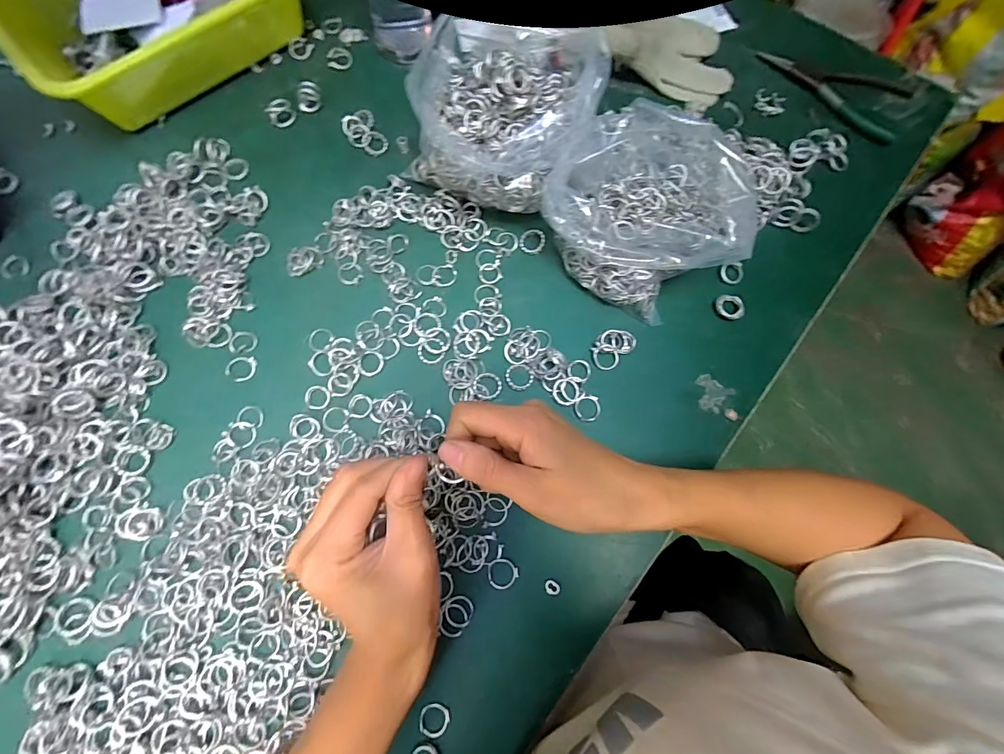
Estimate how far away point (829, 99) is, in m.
0.46
